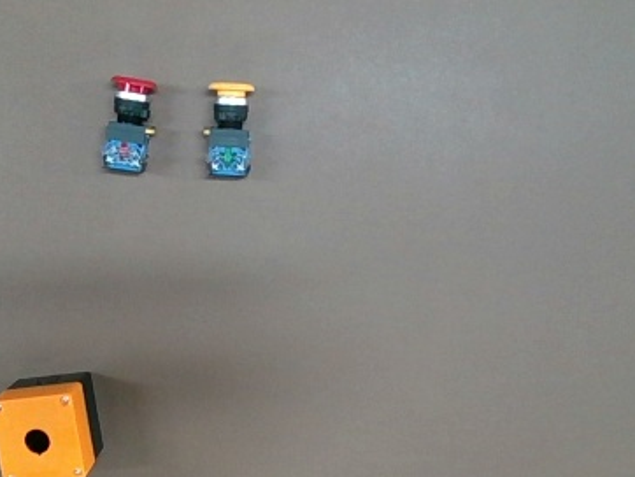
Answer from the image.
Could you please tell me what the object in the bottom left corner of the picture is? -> It is an orange and black box with a round hole in its face.
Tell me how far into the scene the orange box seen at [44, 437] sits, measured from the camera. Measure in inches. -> 21.8
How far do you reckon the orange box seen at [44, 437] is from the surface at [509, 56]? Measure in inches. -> 20.2
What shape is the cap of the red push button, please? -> The red cap is mushroom-shaped, with a wide, flattened top.
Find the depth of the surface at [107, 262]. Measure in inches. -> 23.5
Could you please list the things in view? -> Two push-button switches, a box, a plain surface
